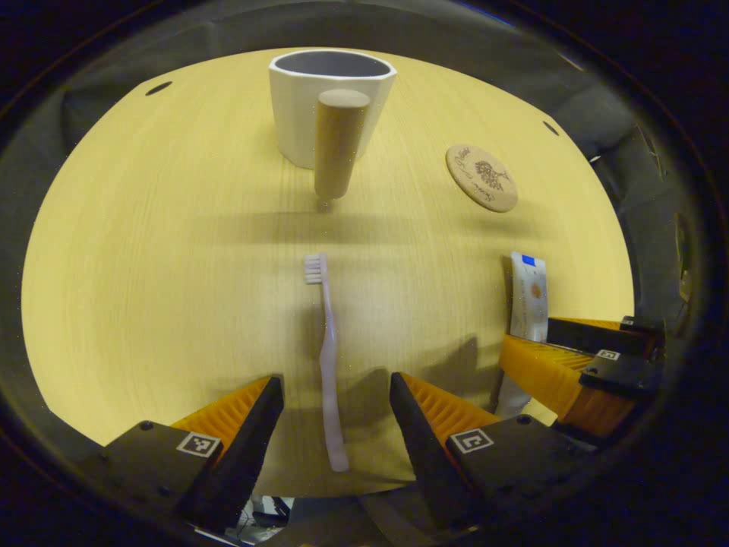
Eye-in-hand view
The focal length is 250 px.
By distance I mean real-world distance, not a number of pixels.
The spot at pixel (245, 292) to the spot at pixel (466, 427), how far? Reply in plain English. approx 16cm
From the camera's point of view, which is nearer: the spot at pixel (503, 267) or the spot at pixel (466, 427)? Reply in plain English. Should be the spot at pixel (466, 427).
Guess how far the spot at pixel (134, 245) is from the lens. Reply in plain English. 13cm from the camera.
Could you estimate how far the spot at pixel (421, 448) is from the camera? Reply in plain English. It's 8cm away.
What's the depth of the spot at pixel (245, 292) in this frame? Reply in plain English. Roughly 15cm.
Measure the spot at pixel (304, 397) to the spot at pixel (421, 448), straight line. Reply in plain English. About 9cm apart.
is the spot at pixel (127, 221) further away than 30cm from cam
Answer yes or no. No.
